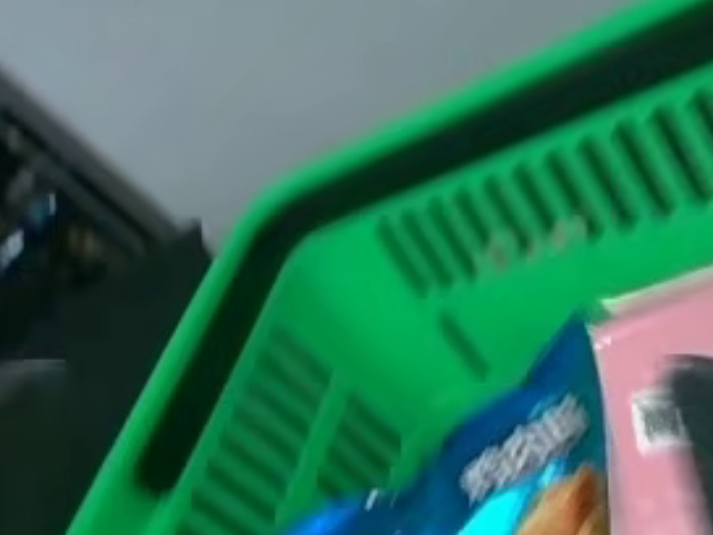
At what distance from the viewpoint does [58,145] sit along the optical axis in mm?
862

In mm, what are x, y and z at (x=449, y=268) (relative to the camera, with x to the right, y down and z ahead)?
(31, 1, 356)

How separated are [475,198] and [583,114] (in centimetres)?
4.5

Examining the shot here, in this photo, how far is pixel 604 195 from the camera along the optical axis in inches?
12.38

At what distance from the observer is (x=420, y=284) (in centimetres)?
36.4

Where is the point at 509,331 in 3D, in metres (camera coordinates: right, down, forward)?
(0.052, 0.023, 0.362)

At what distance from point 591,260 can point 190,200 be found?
0.591 m

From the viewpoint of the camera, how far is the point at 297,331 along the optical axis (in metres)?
0.366

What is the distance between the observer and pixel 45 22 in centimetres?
79.2

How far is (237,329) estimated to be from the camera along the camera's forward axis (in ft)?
1.172

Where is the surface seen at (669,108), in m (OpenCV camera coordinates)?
(0.084, -0.043, 0.291)

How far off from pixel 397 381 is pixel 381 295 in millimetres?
35

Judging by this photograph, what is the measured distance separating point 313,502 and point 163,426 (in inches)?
2.22

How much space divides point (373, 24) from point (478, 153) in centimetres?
42.2

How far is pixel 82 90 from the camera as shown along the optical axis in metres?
0.828

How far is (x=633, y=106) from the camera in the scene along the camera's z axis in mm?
295

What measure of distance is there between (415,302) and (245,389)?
0.068 meters

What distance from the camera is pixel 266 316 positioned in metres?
0.357
